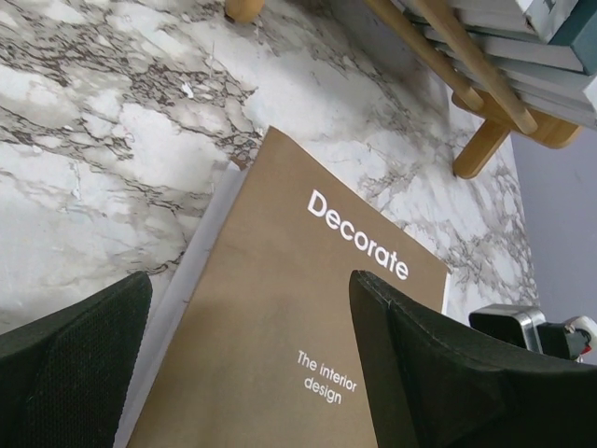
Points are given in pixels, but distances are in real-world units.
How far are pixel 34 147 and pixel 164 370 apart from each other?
10.6cm

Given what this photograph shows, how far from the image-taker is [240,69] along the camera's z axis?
0.261m

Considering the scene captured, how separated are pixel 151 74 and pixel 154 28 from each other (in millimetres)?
29

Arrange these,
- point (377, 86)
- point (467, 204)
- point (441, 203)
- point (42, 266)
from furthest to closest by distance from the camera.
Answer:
1. point (467, 204)
2. point (441, 203)
3. point (377, 86)
4. point (42, 266)

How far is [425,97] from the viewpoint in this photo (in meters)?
0.481

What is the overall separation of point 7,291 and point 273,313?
10.8 cm

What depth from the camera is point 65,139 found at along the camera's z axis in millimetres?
171

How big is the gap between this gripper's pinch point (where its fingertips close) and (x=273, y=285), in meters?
0.042

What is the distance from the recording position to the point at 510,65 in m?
0.343

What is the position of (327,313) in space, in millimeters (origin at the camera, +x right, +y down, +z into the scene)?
(15, 46, 208)

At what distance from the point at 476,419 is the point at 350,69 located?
0.345m

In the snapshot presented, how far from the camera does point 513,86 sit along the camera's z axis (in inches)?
15.00

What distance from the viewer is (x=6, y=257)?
14.6 centimetres

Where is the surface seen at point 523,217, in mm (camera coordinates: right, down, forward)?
(370, -11, 692)

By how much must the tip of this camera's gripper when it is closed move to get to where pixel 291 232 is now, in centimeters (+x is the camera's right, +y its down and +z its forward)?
(1.5, -1.6, 5.4)

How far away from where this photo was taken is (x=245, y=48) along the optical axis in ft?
0.884

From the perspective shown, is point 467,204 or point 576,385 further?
point 467,204

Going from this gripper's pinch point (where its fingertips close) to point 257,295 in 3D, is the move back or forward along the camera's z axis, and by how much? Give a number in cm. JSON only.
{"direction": "forward", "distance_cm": 3.4}

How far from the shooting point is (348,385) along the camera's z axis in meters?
0.209

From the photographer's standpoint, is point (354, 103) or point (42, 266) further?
point (354, 103)

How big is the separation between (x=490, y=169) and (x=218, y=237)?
1.769ft

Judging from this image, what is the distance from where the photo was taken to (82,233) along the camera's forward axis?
16.9 cm

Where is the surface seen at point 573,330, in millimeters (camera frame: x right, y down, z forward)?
(168, 66, 259)

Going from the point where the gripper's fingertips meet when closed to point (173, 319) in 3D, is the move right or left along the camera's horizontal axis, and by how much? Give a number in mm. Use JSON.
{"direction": "left", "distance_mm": 39}

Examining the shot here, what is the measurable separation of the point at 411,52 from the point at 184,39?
0.325m

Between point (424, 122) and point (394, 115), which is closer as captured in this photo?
point (394, 115)

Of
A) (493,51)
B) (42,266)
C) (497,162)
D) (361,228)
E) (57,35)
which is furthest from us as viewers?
(497,162)
